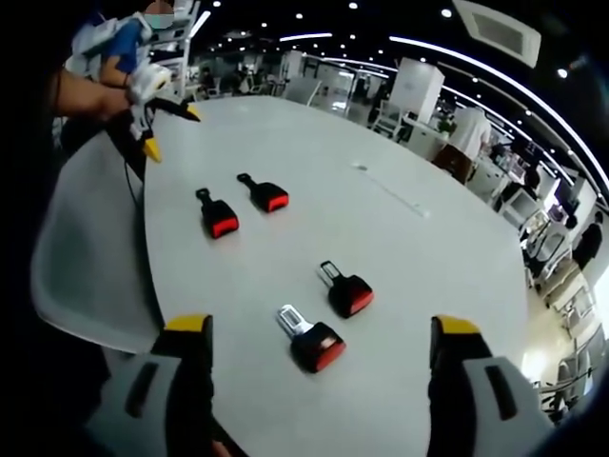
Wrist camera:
point (229,79) camera depth:
384.9 centimetres
measured depth of point (468,192):
74.6 centimetres
range to point (363,183):
52.6 centimetres
